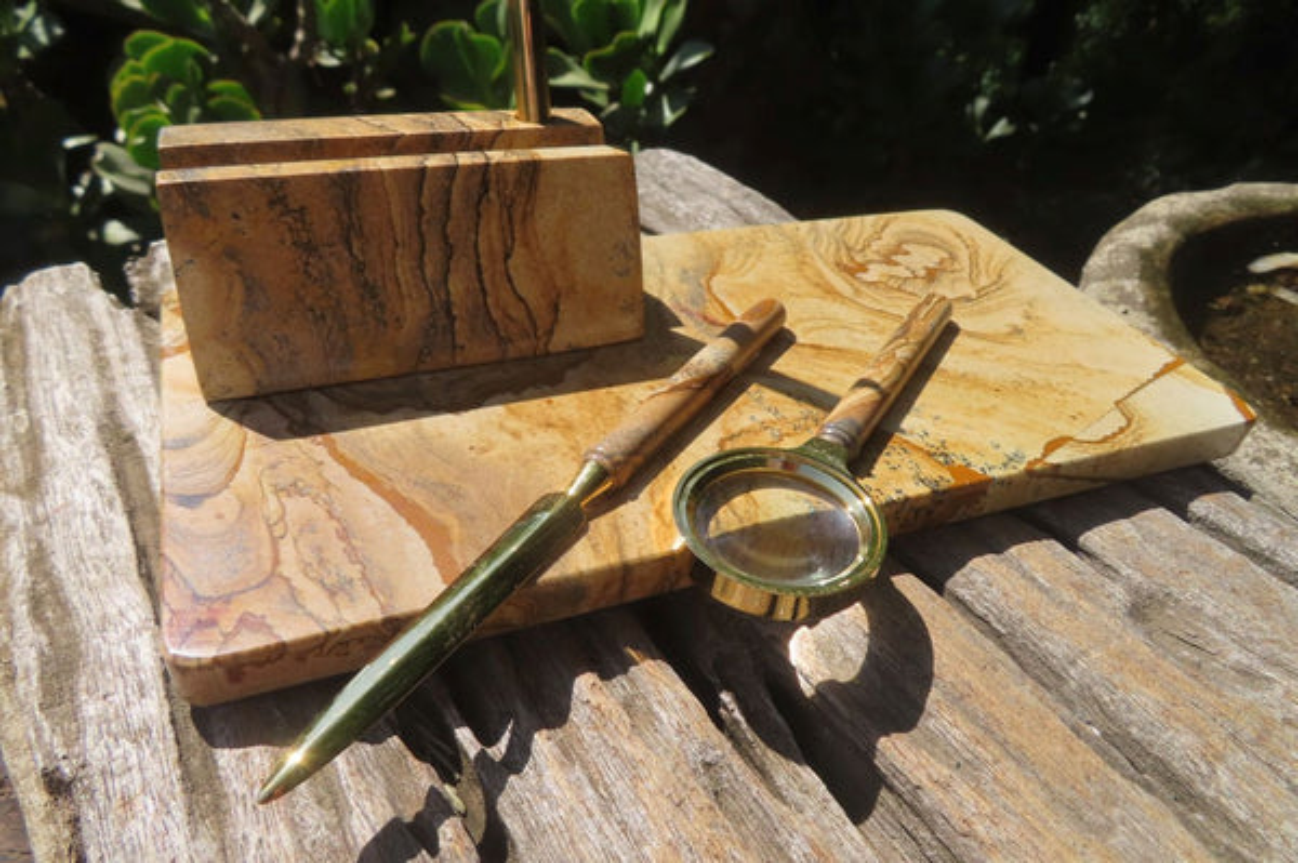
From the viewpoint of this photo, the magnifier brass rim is 32 cm away.
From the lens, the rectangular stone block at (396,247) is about 39 cm away.
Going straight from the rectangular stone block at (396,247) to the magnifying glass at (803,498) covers 13 cm.
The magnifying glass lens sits 35 cm from the camera.
